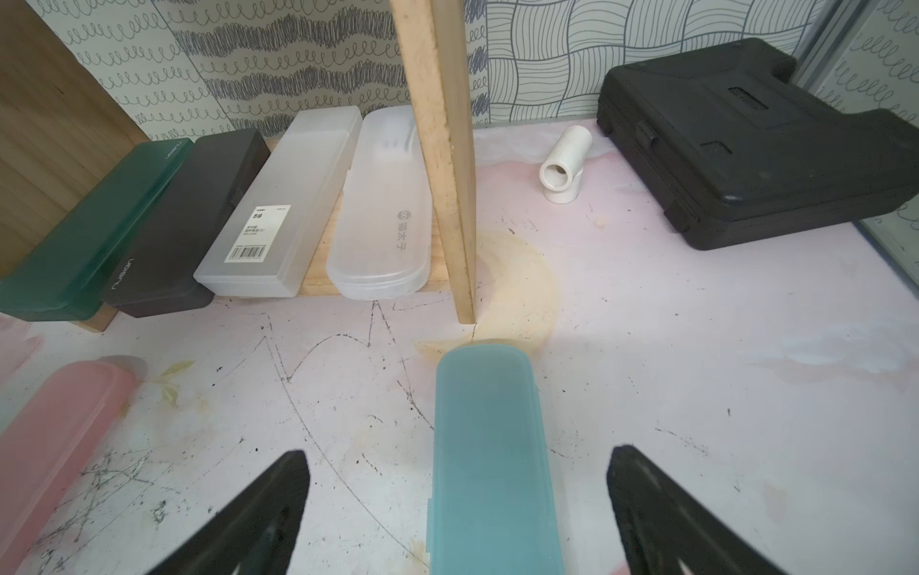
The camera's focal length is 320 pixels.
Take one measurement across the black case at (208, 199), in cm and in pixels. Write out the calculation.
True span: about 19.6 cm
Edge pixels: (146, 316), (246, 130)
Span in the image = sqrt((246 - 146)^2 + (316 - 130)^2) = 211 px
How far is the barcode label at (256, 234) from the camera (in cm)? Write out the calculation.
True span: about 5.3 cm
Edge pixels: (243, 263), (271, 205)
Span in the image = sqrt((271 - 243)^2 + (263 - 205)^2) = 64 px
Depth = focal length * true span / span in the image = 320 * 5.3 / 64 = 26.5 cm
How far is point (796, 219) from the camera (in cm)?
27.6
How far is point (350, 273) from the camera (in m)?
0.23
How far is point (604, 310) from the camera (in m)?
0.28
